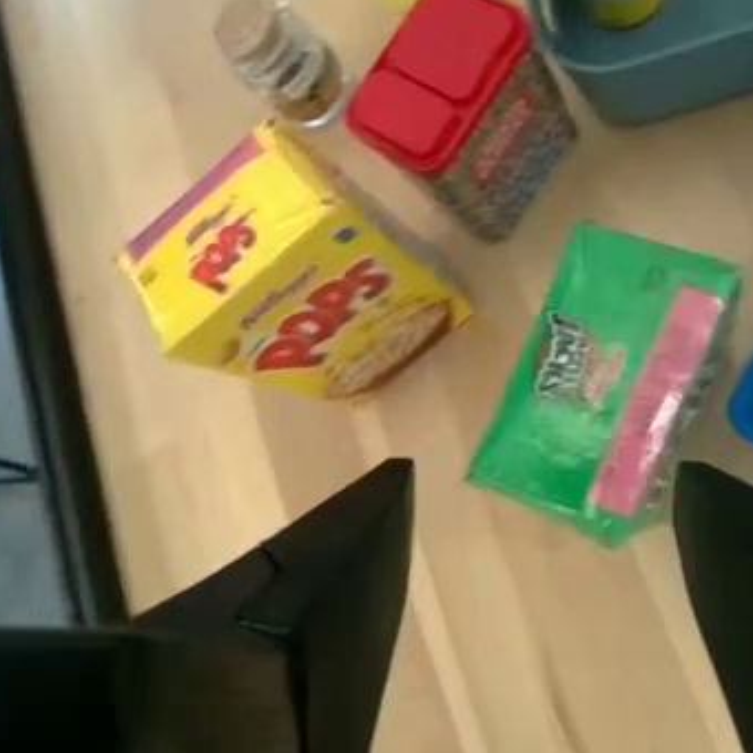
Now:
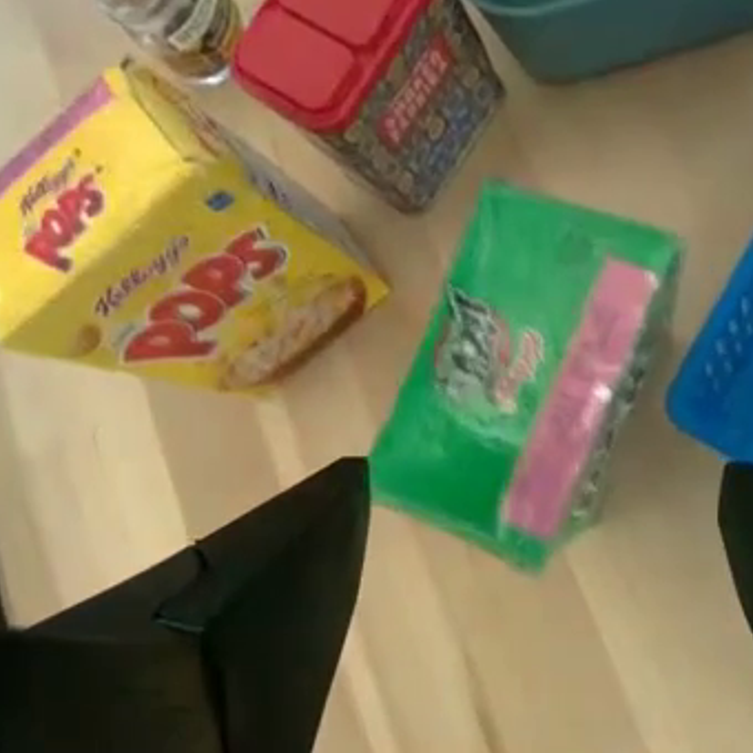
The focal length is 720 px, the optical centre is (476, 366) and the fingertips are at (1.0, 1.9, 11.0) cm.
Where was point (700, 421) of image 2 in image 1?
out of view
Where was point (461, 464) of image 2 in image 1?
[556, 455]
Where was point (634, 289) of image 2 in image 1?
[703, 311]
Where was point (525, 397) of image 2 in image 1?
[610, 400]
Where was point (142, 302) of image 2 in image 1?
[274, 319]
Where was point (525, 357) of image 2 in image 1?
[611, 367]
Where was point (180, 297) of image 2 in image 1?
[303, 316]
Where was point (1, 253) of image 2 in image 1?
[169, 278]
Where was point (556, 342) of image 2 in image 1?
[637, 354]
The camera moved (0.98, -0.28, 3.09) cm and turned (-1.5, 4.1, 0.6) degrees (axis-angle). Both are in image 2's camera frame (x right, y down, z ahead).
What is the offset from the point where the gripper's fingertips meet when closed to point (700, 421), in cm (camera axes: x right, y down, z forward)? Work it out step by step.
Same point in image 1: out of view, so can't triangulate
Depth by eye: about 18.9 cm
Right of the camera = (x - centre x) * depth / focal length = (700 - 476) * 18.9 / 720 = 5.9 cm
Down from the camera = (y - centre y) * depth / focal length = (421 - 366) * 18.9 / 720 = 1.4 cm
Offset = (right, down, depth) - fingertips = (5.9, 1.4, 18.9) - (1.0, 1.9, 11.0) = (4.9, -0.5, 7.9) cm
Is that point where the fingertips would close? no
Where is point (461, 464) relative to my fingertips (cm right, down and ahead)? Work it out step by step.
Same point in image 1: (556, 455)
Lens distortion: small
Corrected for the turn = (556, 455) rotated by (1.5, -4.1, -0.6) degrees = (505, 435)
Parallax in x = 505 - 461 = 44 px
Pixels from centre = 505 - 476 = 29 px
Depth = (focal length * move right - pixels from centre * move ahead) / parallax = (720 * 0.98 - 29 * 3.09) / 44 = (705.6 - 89.61) / 44 = 615.99 / 44 = 14.0 cm
Right of the camera = (x - centre x) * depth / focal length = (461 - 476) * 14.0 / 720 = -0.3 cm
Down from the camera = (y - centre y) * depth / focal length = (464 - 366) * 14.0 / 720 = 1.9 cm
Offset = (right, down, depth) - fingertips = (-0.3, 1.9, 14.0) - (1.0, 1.9, 11.0) = (-1.3, 0.0, 3.0) cm
Is that point where the fingertips would close? no
